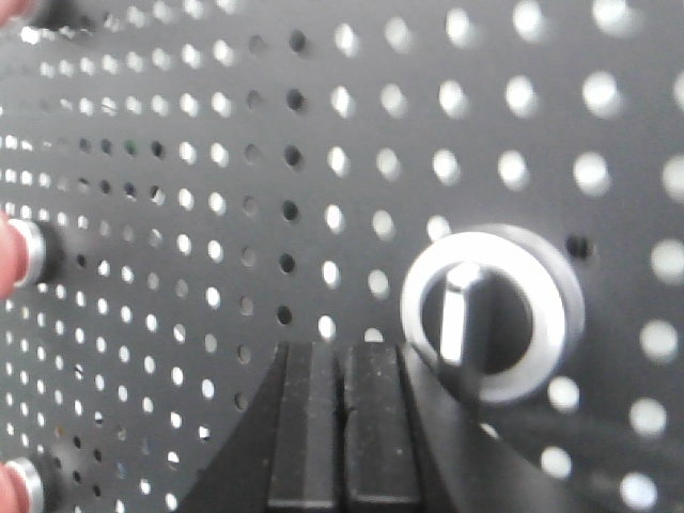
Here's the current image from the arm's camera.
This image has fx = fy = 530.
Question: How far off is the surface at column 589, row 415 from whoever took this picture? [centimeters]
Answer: Approximately 12.8 cm.

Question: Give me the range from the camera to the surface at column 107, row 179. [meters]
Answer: Approximately 0.212 m.

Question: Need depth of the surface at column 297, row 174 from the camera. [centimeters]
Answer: Approximately 16.0 cm.

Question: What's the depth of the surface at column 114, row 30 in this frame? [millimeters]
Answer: Approximately 204 mm.

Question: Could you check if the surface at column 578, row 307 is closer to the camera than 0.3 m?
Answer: Yes.

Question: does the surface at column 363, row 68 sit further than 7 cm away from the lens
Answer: Yes.

